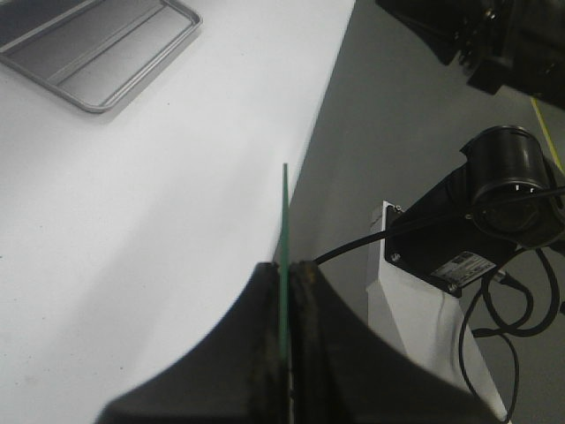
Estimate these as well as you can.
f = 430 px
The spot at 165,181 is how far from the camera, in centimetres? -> 36.6 cm
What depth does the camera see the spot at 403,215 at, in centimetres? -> 45.6 cm
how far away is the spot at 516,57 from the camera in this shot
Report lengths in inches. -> 11.6 in
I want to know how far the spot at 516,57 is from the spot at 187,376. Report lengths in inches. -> 12.2 in
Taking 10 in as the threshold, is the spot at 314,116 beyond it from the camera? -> Yes
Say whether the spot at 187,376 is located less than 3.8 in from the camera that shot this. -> Yes
